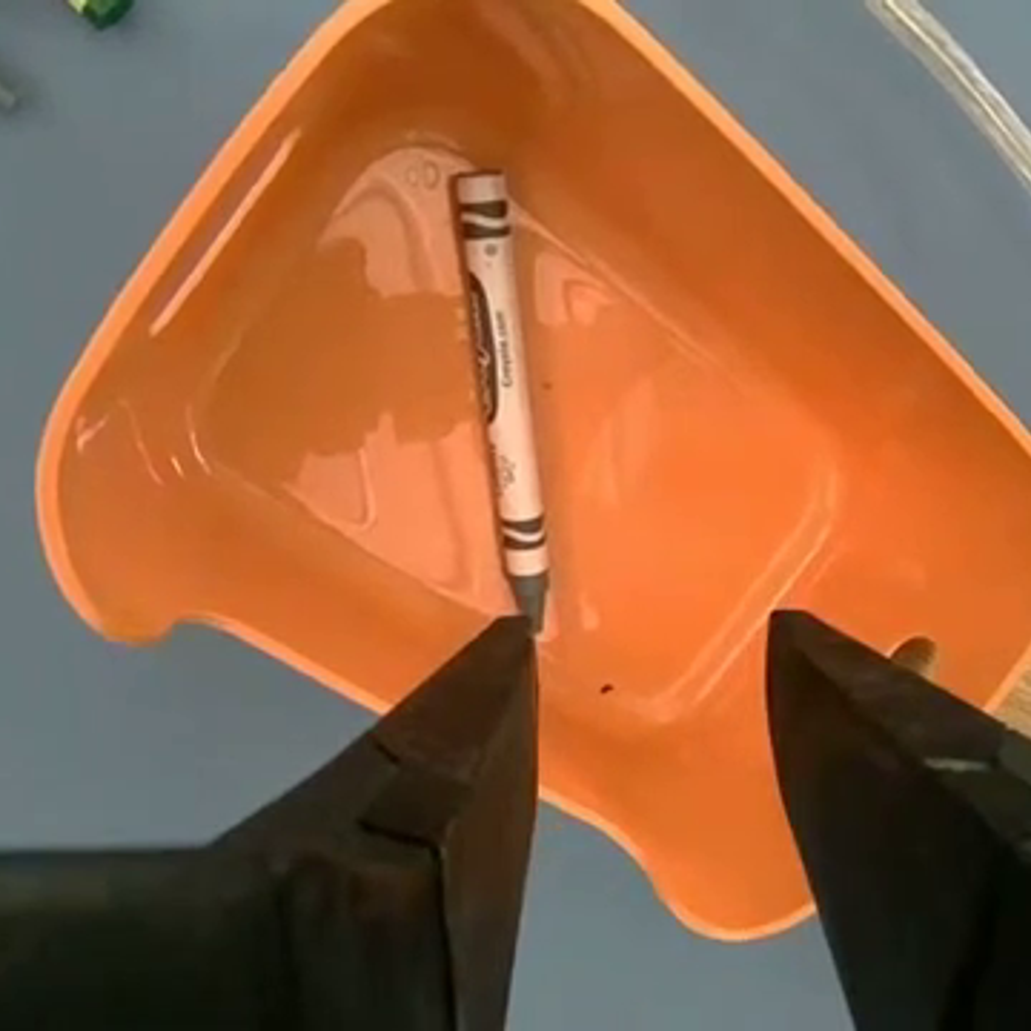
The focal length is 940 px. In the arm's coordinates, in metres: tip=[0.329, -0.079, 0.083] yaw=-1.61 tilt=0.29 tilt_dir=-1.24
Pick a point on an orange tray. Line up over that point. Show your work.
Orange tray: pixel (101, 471)
Going straight down, the gripper lands at: (504, 510)
Error right in the image ≈ -0.064 m
Error up in the image ≈ 0.021 m
Image right, in the arm's axes = (cos(yaw), sin(yaw)) = (cos(-1.61), sin(-1.61)) = (-0.039, -0.999)
Image up, in the arm's axes = (-sin(yaw), cos(yaw)) = (0.999, -0.039)
Move = error right × image right + error up × image up = -0.064 × (-0.039, -0.999) + 0.021 × (0.999, -0.039) = (0.023, 0.063) m
Target = tip + move = (0.329, -0.079) + (0.023, 0.063) = (0.352, -0.016) m
Length of the move = √(0.023² + 0.063²) = 0.067 m
Lined up before moving (within 0.02 m)? 0.067 ≥ 0.02, so no
